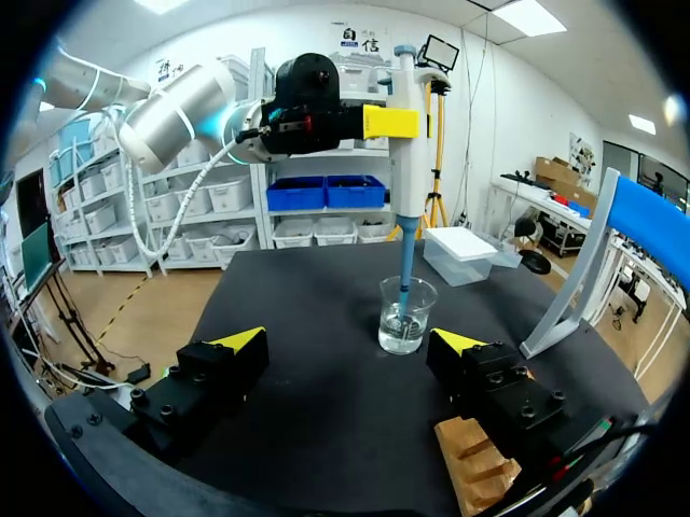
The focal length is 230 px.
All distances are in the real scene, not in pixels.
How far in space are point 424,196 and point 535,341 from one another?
257 mm

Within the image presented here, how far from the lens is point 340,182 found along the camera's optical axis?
1.967 metres

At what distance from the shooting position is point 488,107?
185.5 cm

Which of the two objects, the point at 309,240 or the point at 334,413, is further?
the point at 309,240

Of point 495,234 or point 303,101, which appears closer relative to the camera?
point 303,101

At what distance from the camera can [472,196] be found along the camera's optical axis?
231.3 cm

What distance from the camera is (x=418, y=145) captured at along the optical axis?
157mm

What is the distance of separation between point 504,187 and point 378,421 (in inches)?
92.96

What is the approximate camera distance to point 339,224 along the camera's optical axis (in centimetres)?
200.3

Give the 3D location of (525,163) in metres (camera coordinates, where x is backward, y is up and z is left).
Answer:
(-2.185, 1.178, -2.338)

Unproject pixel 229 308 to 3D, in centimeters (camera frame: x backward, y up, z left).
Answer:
(-32.9, -9.4, 19.8)

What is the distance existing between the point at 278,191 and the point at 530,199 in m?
2.077

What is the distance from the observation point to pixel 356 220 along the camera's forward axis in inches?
84.41

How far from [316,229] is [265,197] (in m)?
0.533

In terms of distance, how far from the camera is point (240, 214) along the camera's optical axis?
1.579 metres

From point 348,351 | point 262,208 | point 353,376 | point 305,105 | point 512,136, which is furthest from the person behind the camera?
point 512,136

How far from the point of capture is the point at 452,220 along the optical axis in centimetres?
238.7
